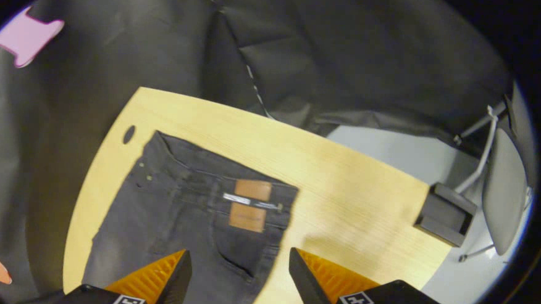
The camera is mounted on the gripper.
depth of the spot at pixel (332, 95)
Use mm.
about 858 mm
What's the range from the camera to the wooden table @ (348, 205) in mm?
about 203 mm
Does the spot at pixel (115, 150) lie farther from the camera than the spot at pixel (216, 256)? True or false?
true
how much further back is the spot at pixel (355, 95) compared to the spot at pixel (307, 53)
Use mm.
about 112 mm
